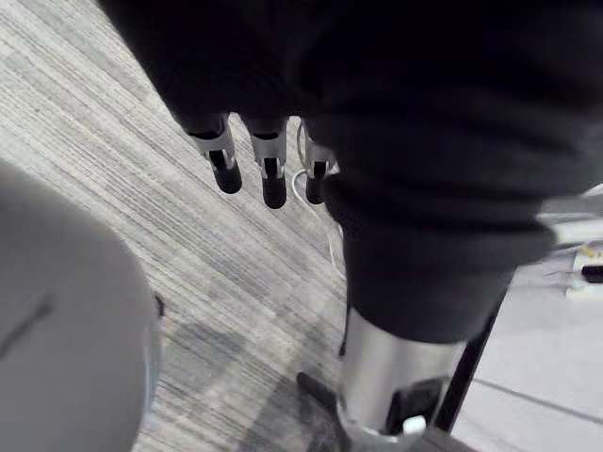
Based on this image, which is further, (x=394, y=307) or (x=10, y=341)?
(x=10, y=341)

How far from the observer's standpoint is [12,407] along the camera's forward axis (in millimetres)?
121

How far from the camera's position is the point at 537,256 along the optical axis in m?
0.067

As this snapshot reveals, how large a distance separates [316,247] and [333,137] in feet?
1.934

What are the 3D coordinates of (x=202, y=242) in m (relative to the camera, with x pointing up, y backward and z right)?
(-0.014, -0.524, -0.198)

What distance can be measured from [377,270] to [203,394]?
57.1cm

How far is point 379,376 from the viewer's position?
102 mm

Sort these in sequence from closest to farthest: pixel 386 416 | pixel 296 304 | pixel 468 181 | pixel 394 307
1. pixel 468 181
2. pixel 394 307
3. pixel 386 416
4. pixel 296 304

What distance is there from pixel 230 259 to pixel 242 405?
278mm

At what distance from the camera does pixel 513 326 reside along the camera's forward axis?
2.432 ft

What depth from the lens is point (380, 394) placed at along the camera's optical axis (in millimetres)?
106

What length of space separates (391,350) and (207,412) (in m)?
0.559

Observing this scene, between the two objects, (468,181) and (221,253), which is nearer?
(468,181)

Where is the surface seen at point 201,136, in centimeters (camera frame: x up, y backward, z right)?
(3.8, -11.1, -4.2)

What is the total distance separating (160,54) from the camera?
2.67 inches

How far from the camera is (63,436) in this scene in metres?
0.140

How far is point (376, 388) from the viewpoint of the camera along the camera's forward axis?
0.106 meters

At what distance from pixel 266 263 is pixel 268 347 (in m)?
0.171

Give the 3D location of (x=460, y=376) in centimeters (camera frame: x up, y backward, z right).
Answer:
(-37.4, -75.8, 39.6)

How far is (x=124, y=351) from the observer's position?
16.2 centimetres

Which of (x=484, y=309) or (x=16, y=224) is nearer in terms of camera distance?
(x=484, y=309)

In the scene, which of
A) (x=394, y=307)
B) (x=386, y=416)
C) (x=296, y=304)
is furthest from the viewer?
(x=296, y=304)

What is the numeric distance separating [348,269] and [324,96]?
45mm
